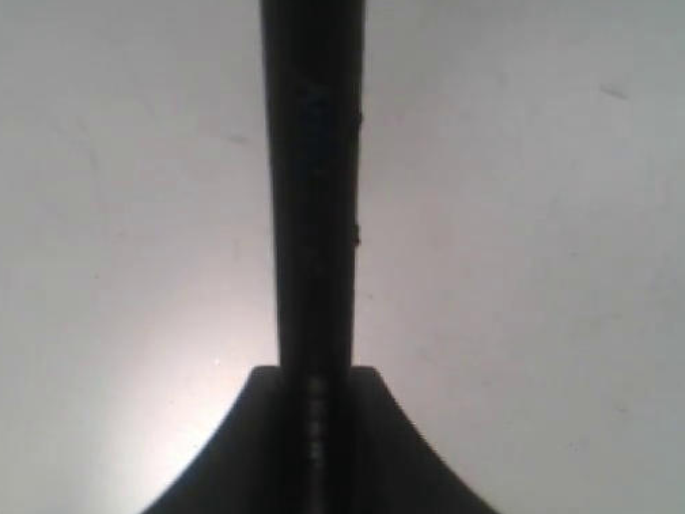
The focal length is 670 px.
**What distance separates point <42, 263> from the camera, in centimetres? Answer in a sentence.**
The depth is 18.2 centimetres.

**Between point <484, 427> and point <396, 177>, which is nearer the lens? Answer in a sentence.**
Point <396, 177> is closest.

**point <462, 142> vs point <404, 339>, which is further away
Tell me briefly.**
Probably point <404, 339>.

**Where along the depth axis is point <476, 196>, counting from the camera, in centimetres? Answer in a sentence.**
I'd say 14.0 centimetres.

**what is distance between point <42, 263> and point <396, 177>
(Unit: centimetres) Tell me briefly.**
Close to 10.4 centimetres.

